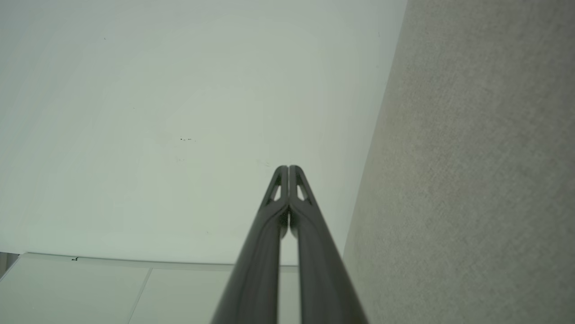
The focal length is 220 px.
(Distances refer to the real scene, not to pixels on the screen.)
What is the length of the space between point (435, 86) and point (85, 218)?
122.1cm

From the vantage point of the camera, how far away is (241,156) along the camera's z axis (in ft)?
2.265

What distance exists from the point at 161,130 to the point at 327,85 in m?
0.498

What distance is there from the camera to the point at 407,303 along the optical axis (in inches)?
9.83

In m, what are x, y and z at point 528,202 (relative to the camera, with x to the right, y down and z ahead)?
(0.146, 0.026, 0.124)

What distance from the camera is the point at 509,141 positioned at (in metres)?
0.136

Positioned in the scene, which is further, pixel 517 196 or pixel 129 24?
pixel 129 24

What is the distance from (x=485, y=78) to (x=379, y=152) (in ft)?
0.704

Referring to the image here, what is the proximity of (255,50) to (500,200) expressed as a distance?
1.727ft

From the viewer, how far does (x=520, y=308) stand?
0.413 ft

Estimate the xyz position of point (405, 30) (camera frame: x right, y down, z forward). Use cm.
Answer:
(15.7, -17.0, 28.3)

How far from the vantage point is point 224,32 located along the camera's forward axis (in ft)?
1.661

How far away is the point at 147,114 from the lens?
0.622 meters

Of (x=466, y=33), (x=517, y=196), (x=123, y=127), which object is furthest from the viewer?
(x=123, y=127)

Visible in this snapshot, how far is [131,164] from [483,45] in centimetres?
86.8

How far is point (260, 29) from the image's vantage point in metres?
0.498

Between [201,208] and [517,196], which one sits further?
[201,208]

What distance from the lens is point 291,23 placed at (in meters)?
0.488

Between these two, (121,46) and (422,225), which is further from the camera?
(121,46)

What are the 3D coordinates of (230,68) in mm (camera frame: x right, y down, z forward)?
(-142, -229, 550)

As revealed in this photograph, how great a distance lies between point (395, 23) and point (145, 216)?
1.013 m

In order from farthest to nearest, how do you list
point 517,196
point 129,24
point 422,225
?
point 129,24
point 422,225
point 517,196

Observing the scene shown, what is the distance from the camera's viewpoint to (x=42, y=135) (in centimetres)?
65.3
